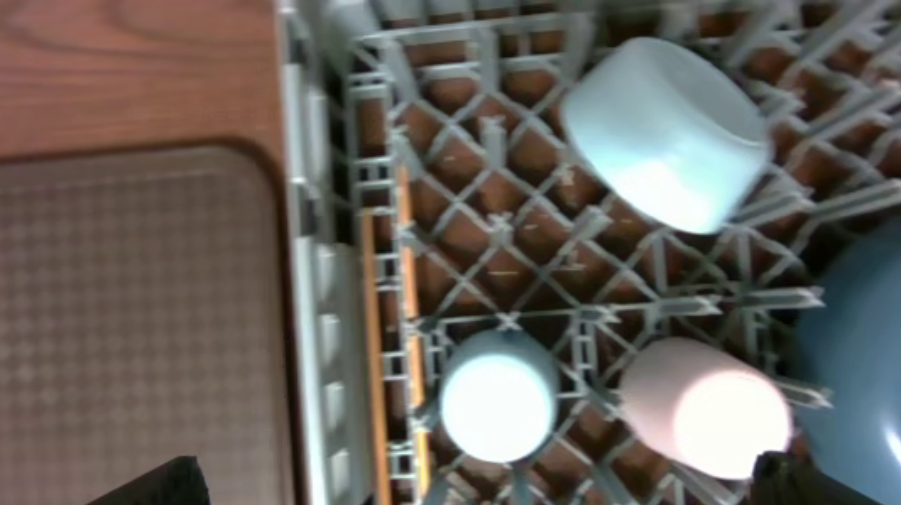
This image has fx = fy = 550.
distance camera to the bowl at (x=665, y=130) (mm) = 261
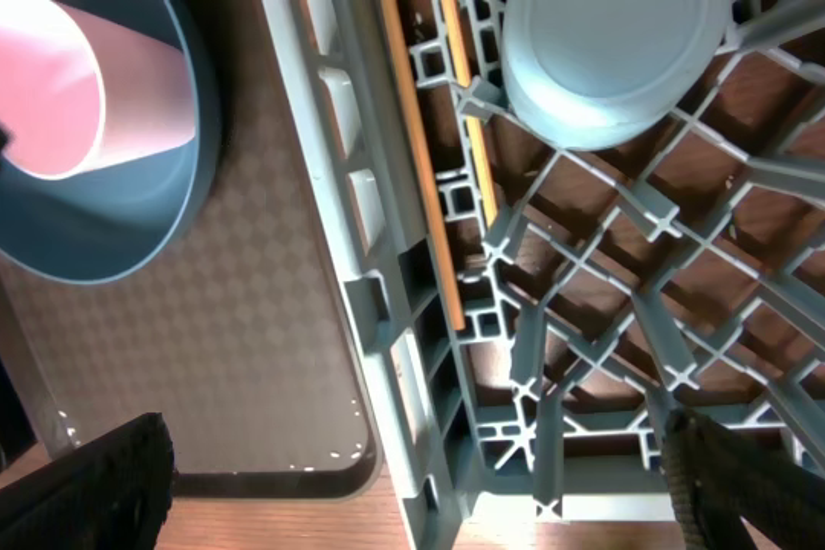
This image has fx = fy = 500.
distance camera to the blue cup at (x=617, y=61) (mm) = 132
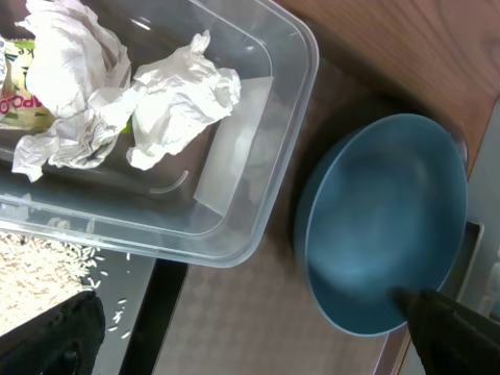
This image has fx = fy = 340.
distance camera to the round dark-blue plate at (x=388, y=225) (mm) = 361
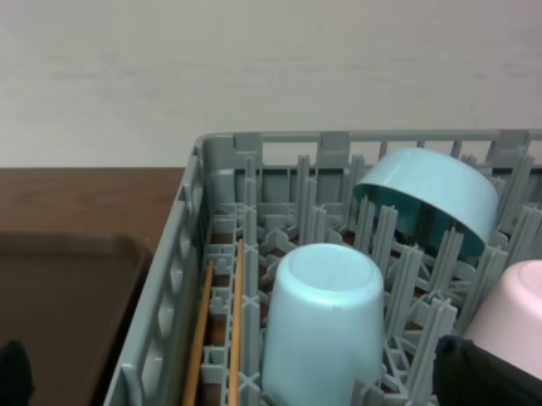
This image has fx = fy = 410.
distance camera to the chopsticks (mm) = 288
